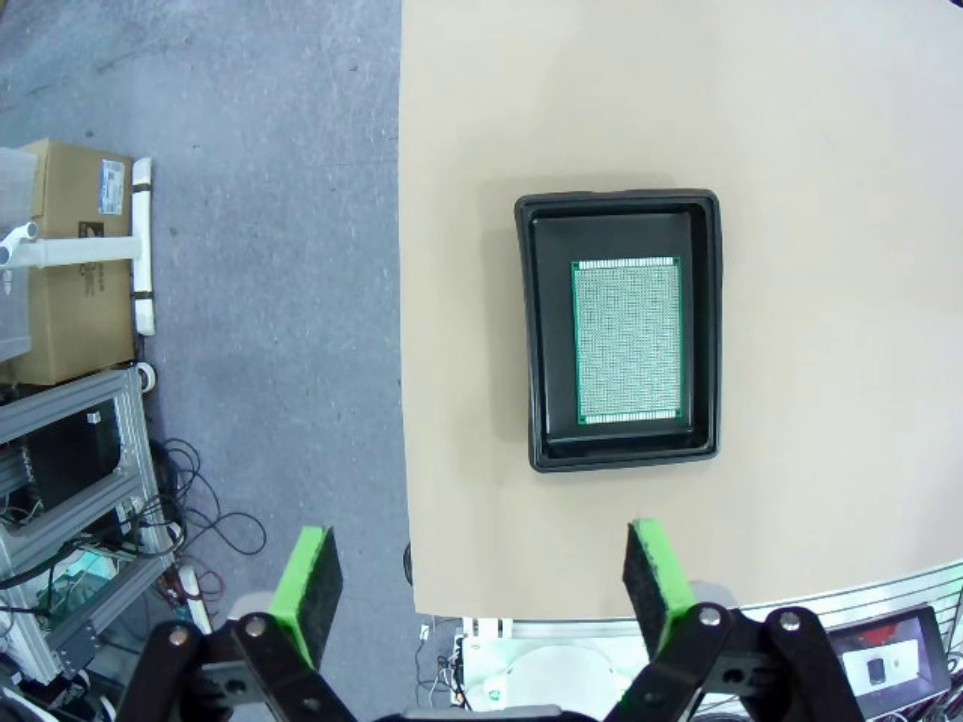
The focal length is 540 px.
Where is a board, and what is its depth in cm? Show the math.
Location: (628, 340)
Opposite edges: (625, 259), (633, 420)
Size in the image = sqrt((633 - 625)^2 + (420 - 259)^2) = 161 px
Actual size: about 11.9 cm
Distance = focal length * actual size / size in the image = 540 * 11.9 / 161 = 39.9 cm
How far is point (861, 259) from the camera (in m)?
0.357
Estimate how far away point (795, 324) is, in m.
0.372
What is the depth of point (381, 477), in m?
1.379
